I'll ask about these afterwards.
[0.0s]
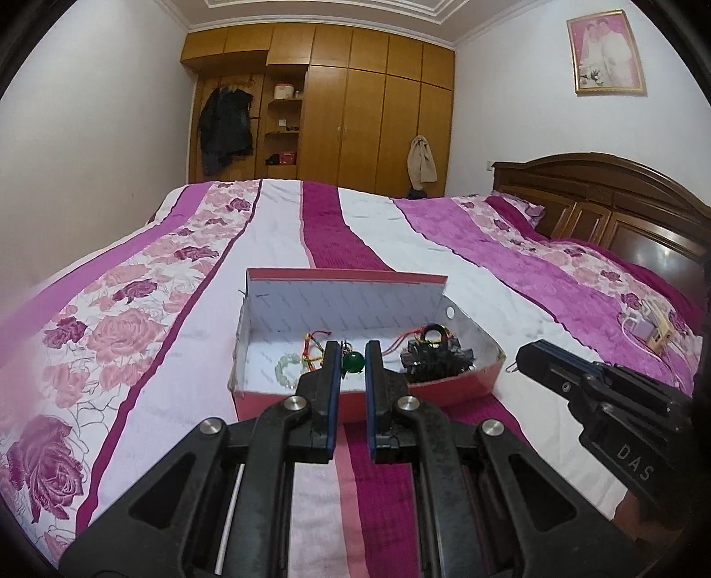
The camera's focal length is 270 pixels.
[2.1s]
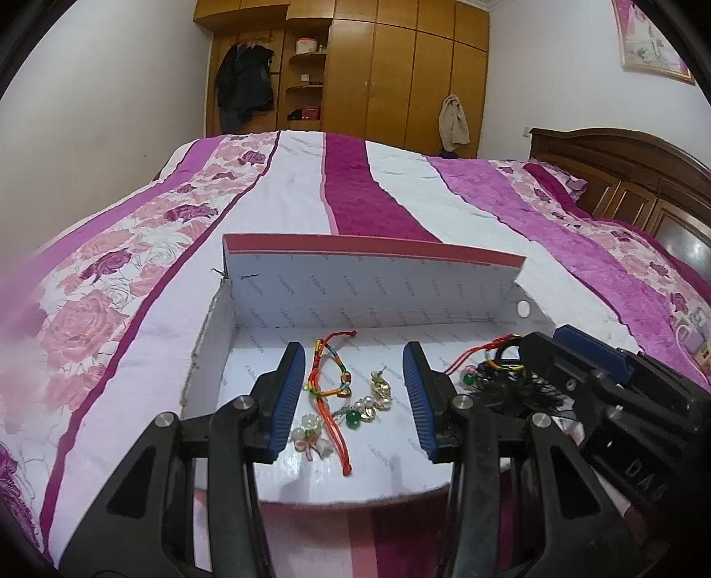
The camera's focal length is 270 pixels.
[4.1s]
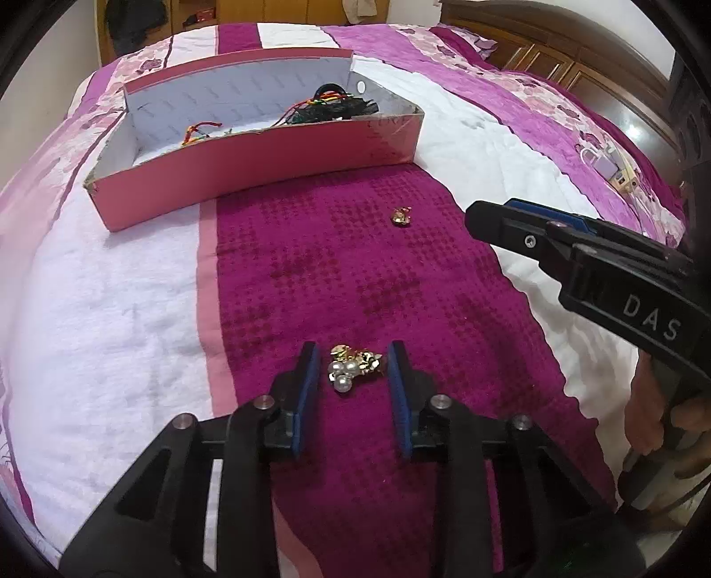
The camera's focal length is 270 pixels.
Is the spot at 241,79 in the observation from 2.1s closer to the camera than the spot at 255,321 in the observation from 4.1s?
Nope.
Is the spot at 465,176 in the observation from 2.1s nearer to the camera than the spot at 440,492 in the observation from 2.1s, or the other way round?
The spot at 440,492 in the observation from 2.1s.
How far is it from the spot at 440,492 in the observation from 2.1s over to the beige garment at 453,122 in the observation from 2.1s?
2782 millimeters.
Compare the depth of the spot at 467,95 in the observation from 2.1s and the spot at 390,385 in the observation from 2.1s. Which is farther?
The spot at 467,95 in the observation from 2.1s.
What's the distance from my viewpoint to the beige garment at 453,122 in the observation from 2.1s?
2149 millimeters.
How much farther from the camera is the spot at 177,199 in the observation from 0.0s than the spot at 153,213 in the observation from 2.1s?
578 millimeters.
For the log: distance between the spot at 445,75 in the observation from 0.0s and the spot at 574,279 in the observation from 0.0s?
2792 millimeters.
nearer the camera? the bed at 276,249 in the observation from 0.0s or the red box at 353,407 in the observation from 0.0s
The red box.
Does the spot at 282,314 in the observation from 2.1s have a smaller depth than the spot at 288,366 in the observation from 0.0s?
Yep.
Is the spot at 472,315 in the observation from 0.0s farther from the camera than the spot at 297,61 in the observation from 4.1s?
Yep.
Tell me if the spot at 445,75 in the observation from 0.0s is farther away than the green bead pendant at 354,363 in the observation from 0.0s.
Yep.
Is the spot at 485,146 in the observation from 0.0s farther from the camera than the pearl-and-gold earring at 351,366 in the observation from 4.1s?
Yep.
